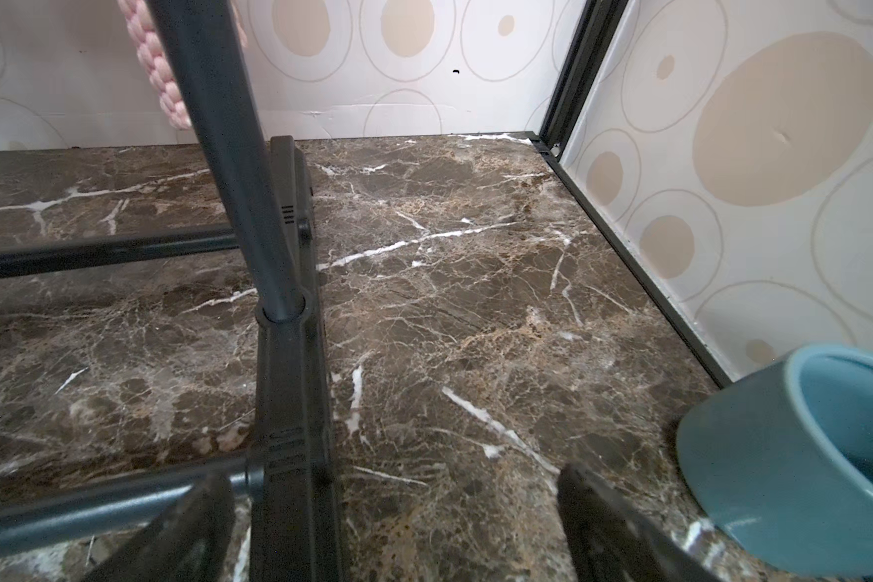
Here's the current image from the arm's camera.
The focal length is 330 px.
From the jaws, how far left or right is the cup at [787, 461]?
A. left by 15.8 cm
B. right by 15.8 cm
B.
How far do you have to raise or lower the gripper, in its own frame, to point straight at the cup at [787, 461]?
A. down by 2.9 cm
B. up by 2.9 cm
A.
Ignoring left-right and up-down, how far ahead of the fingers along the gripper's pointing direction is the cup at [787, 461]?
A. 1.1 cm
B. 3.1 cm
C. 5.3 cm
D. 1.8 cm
B.
